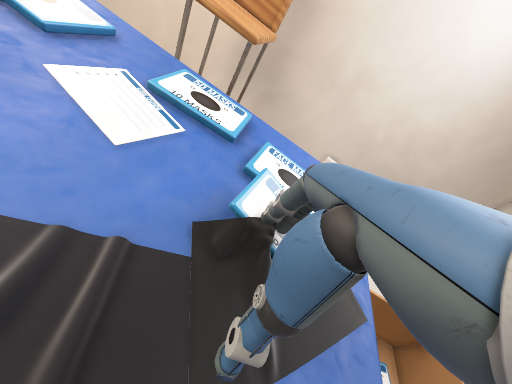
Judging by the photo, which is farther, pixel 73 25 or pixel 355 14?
pixel 355 14

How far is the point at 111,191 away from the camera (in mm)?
291

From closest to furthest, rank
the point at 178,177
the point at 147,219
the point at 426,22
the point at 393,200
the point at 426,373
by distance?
1. the point at 393,200
2. the point at 147,219
3. the point at 178,177
4. the point at 426,373
5. the point at 426,22

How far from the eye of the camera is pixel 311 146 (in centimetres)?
197.2

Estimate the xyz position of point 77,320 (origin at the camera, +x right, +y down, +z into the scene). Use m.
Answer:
(-0.171, 0.123, 0.190)

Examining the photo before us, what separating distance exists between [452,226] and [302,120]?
194.1 cm

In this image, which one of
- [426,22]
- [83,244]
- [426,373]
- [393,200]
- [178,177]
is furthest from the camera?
[426,22]

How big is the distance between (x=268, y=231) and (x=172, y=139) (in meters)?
0.277

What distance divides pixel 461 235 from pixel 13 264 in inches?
13.36

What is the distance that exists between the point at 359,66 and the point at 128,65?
5.275 ft

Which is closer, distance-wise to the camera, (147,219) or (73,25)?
(147,219)

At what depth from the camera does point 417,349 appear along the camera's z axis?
1154 millimetres

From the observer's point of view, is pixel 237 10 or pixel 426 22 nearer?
pixel 237 10

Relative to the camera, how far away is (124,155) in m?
0.338

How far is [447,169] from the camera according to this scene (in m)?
1.734

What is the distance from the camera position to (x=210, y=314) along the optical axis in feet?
0.847

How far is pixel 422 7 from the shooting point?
4.041ft

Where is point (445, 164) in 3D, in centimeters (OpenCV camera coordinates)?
(163.5, -23.7, 171.6)

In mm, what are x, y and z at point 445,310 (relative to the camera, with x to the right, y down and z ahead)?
(57, 36, 60)

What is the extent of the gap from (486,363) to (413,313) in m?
0.018

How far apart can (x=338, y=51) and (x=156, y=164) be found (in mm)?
1692

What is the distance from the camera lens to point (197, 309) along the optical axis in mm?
254

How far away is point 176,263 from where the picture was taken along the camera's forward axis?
0.275 m
